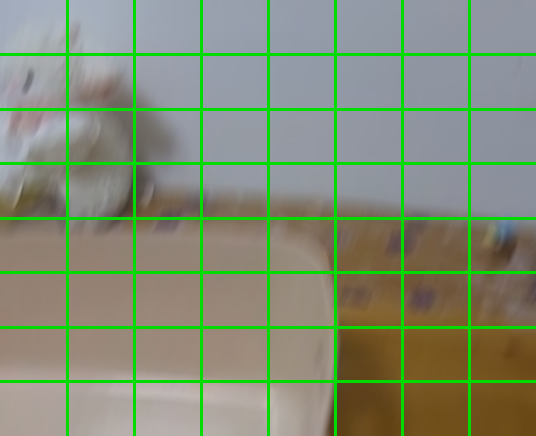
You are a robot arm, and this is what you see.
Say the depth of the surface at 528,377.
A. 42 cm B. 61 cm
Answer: A. 42 cm
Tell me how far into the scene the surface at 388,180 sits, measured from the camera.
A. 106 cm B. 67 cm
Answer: B. 67 cm
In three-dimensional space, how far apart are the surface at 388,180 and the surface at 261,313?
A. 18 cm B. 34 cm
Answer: B. 34 cm
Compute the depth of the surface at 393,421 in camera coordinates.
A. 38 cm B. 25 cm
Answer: A. 38 cm
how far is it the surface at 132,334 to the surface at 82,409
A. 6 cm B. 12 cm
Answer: A. 6 cm
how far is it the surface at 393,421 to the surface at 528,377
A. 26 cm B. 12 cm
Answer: B. 12 cm
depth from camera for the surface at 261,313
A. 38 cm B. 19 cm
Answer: A. 38 cm
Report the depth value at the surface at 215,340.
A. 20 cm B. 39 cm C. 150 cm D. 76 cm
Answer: B. 39 cm
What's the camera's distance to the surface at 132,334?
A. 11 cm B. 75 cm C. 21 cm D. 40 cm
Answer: D. 40 cm
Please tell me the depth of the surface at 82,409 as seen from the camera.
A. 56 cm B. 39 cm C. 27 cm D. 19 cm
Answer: B. 39 cm
